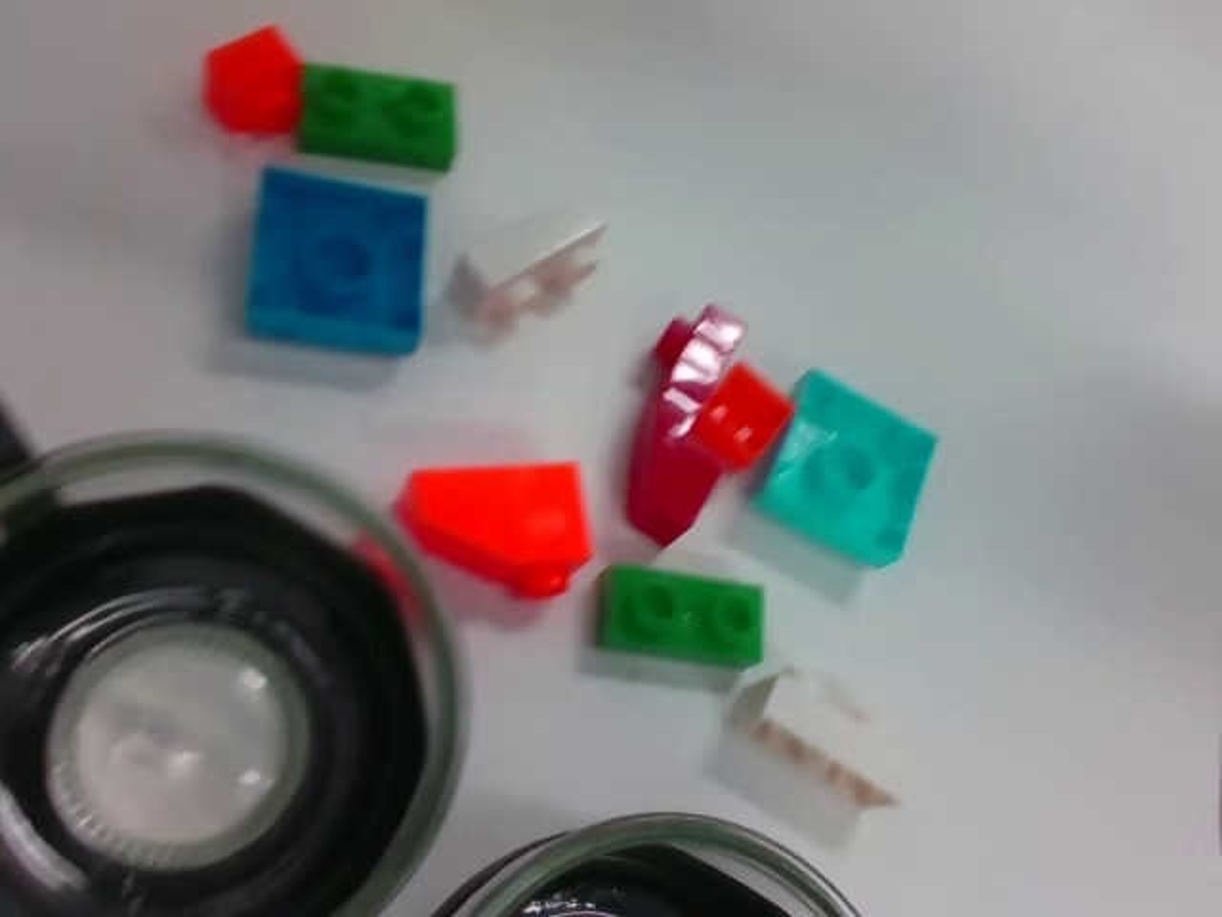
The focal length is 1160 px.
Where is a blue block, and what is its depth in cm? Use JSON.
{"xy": [337, 262], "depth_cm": 22.3}
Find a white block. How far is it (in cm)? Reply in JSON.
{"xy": [799, 715], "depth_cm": 21.6}
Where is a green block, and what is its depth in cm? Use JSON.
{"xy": [358, 113], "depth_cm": 23.5}
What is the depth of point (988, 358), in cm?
27.6
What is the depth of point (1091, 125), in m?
0.314
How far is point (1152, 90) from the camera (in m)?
0.326
